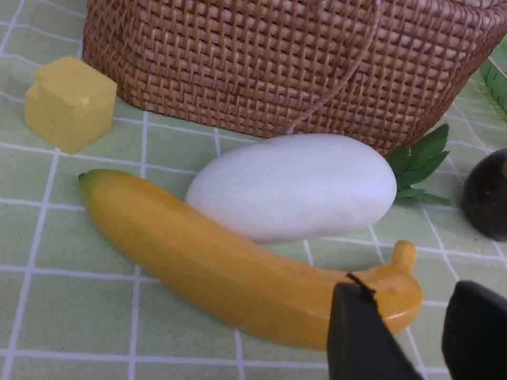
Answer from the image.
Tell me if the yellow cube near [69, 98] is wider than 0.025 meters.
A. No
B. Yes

B. Yes

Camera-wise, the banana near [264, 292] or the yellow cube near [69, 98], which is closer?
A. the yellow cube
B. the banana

B. the banana

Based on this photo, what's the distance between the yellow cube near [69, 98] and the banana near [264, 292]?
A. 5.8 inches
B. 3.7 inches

A. 5.8 inches

